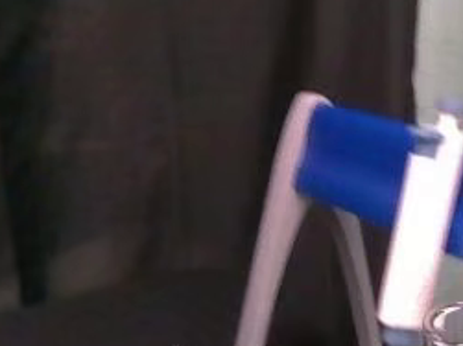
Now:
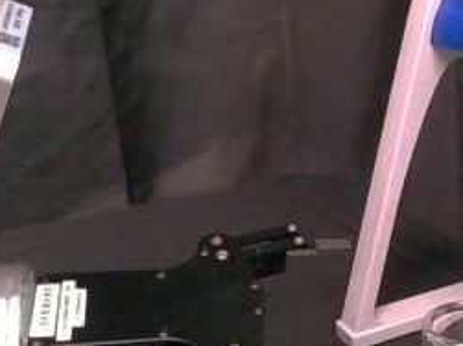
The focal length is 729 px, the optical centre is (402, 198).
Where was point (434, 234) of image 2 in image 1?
[310, 328]
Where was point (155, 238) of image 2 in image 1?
[49, 340]
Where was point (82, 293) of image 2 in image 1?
out of view
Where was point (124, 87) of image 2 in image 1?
[20, 199]
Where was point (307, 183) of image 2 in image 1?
[192, 278]
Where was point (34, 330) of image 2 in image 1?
out of view
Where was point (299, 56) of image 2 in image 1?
[185, 165]
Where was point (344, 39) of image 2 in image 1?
[226, 149]
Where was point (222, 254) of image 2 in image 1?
out of view
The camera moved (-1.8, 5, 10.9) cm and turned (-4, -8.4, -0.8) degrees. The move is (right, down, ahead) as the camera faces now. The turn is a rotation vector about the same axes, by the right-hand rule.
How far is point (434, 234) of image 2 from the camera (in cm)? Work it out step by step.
Match in image 1: (310, 328)
Lens distortion: small
With the camera's turn undone = (310, 328) rotated by (4, 8.4, 0.8) degrees = (416, 275)
Disparity in y = 275 - 234 = 41 px
Pixels from centre = 275 - 198 = 77 px
Depth = (focal length · move down - pixels from centre · move ahead) / disparity = (729 · 5 - 77 · 10.9) / 41 = (3645 - 839.3) / 41 = 2805.7 / 41 = 68.4 cm
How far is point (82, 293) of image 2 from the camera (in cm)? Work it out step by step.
Match in image 1: out of view, so can't triangulate
Estimated depth ≈ 31.9 cm
